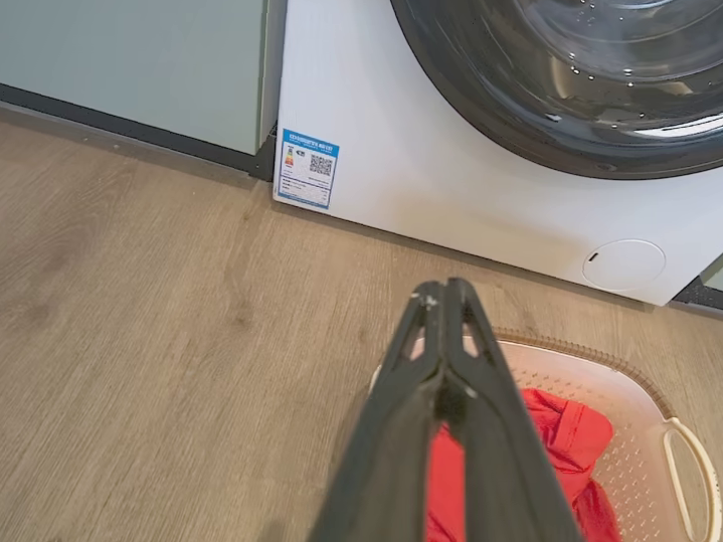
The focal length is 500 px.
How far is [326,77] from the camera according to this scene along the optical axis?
52.1cm

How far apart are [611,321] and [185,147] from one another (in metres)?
0.642

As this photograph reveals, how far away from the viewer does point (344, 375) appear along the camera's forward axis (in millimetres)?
575

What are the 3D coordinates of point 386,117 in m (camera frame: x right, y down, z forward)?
(0.027, -0.170, 0.539)

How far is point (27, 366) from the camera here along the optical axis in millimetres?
536

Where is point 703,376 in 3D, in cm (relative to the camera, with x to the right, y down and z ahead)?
(50.1, 16.1, 65.9)

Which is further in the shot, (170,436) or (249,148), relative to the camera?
(249,148)

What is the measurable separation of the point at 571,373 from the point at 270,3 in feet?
1.547

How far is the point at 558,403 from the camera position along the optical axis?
49.4cm

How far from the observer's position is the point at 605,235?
59.9cm

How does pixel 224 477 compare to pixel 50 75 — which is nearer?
pixel 224 477

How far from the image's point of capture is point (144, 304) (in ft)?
1.963

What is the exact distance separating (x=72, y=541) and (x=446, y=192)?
48.3 centimetres

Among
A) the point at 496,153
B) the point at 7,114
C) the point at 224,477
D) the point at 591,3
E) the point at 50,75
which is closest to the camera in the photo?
the point at 591,3

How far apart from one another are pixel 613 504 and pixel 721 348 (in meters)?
0.402

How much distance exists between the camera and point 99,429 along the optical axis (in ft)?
1.667

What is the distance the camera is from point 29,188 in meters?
0.673

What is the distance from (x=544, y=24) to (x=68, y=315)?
1.862ft

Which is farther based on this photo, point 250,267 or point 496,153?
point 250,267

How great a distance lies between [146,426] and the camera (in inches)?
20.26

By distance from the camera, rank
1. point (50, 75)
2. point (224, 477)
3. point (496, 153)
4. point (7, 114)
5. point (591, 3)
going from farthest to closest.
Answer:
point (7, 114) → point (50, 75) → point (496, 153) → point (224, 477) → point (591, 3)

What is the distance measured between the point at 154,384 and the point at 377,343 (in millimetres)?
233

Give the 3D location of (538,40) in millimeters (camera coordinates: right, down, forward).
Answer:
(166, -221, 434)
